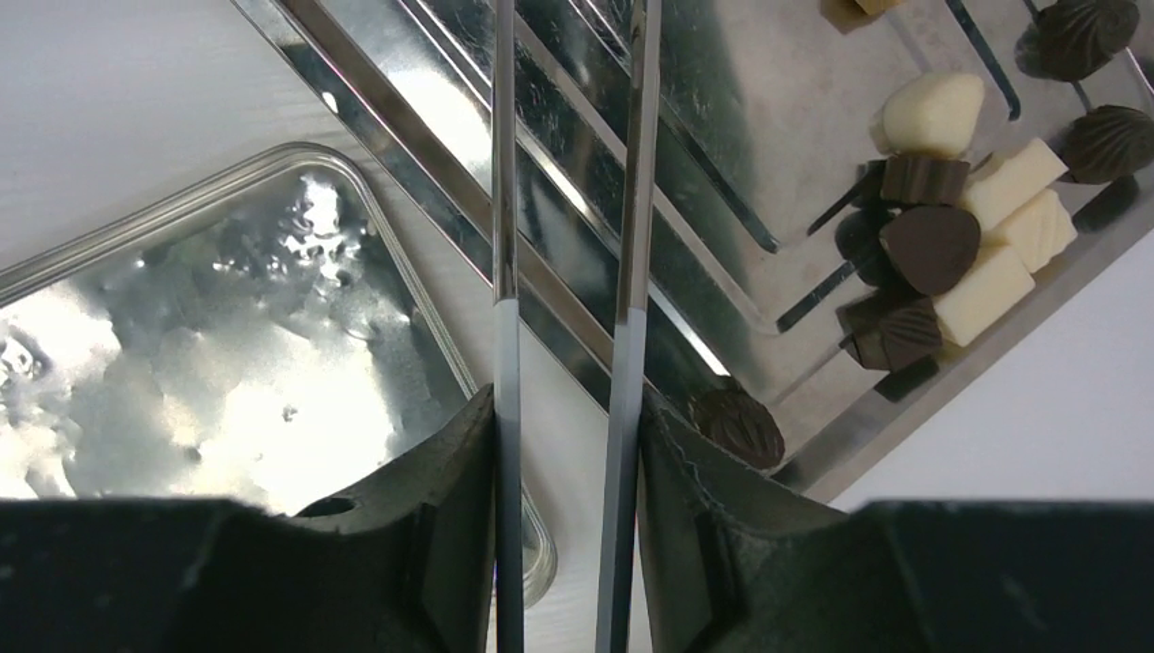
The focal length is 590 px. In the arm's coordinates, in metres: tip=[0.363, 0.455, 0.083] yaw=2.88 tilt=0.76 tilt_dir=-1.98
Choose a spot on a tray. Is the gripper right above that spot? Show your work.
Tray: at (230, 361)
Spot straight below the gripper: (545, 352)
Error right in the picture ≈ -0.109 m
Error up in the picture ≈ -0.002 m
Picture right, in the arm's axes = (cos(yaw), sin(yaw)) = (cos(2.88), sin(2.88)) = (-0.966, 0.259)
Picture up, in the arm's axes = (-sin(yaw), cos(yaw)) = (-0.259, -0.966)
Move = error right × picture right + error up × picture up = -0.109 × (-0.966, 0.259) + (-0.002) × (-0.259, -0.966) = (0.106, -0.026) m
Target = tip + move = (0.363, 0.455) + (0.106, -0.026) = (0.469, 0.429) m
Distance to move = √(0.106² + (-0.026)²) = 0.109 m
Lined up (within 0.02 m)? 0.109 ≥ 0.02, so no
